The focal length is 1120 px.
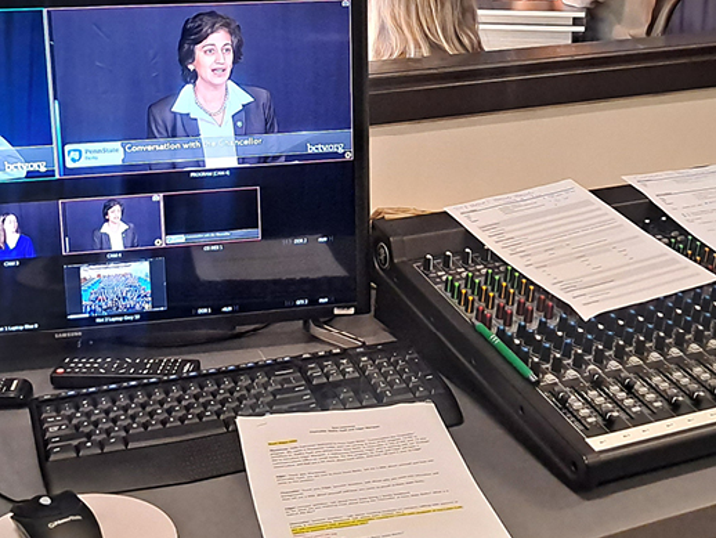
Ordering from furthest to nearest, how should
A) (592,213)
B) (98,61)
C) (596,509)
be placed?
1. (592,213)
2. (98,61)
3. (596,509)

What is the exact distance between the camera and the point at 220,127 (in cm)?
119

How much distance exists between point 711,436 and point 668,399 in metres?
0.05

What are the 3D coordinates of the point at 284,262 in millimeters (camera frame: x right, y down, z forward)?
(-82, -9, 1248)

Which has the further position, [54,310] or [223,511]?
[54,310]

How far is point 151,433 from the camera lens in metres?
1.04

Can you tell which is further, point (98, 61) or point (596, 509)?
point (98, 61)

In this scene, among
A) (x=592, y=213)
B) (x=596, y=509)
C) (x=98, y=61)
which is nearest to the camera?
(x=596, y=509)

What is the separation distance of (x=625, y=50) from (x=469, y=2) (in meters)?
0.46

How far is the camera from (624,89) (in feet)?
5.71

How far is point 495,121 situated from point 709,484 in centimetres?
79

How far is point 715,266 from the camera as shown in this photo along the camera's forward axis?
4.16 feet

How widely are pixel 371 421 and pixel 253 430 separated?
11cm

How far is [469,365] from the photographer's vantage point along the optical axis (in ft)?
3.64

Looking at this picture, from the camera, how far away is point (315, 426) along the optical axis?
1.06 meters

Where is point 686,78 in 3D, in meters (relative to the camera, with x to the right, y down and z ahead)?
(0.53, -0.31, 1.78)

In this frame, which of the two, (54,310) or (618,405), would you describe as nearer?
(618,405)

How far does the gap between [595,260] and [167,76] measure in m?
0.51

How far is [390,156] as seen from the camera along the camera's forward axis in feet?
5.25

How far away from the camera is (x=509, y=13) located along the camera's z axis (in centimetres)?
283

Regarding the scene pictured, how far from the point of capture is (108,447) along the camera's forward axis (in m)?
1.03

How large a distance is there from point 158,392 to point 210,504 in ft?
0.56

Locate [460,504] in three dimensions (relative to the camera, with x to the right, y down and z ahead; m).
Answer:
(0.09, 0.19, 0.95)
